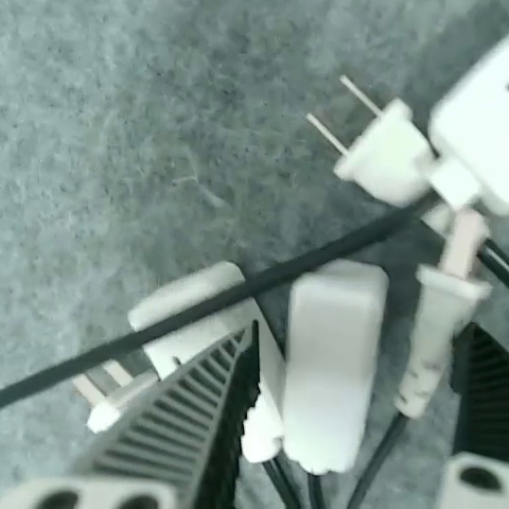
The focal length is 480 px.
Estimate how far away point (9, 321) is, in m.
0.178
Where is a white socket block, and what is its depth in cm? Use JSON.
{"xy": [337, 301], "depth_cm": 11.3}
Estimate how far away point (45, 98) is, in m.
0.158
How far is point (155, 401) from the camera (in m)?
0.093
